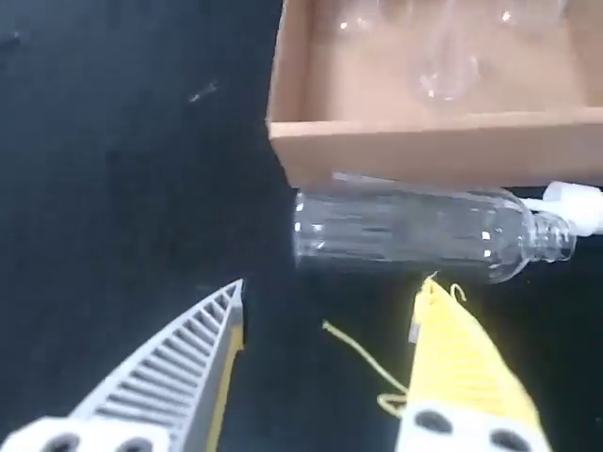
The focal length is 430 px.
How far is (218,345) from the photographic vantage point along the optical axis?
0.330 ft

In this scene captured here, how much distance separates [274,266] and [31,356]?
136 mm

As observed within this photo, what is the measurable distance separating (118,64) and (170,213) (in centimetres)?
13.8

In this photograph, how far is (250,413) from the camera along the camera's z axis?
192 mm

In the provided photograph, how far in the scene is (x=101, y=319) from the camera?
22.5 centimetres

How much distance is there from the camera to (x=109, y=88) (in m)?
0.301

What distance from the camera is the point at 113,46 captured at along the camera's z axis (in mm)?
320

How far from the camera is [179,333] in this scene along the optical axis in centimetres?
10.3

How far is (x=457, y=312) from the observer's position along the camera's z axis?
0.367 ft

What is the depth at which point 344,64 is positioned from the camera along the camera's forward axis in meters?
0.262

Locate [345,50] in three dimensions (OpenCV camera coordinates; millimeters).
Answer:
(34, -105, 266)

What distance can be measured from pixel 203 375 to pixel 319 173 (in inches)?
5.21

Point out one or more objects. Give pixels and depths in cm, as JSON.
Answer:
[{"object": "capped bottle", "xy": [415, 231], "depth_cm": 19.3}]

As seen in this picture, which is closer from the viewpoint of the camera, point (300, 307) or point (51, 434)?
point (51, 434)

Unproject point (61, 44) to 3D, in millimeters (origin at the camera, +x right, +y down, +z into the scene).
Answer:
(-178, -136, 333)

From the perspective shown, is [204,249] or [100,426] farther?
[204,249]

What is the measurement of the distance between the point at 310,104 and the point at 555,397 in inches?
7.38

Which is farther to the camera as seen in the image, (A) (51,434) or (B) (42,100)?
(B) (42,100)
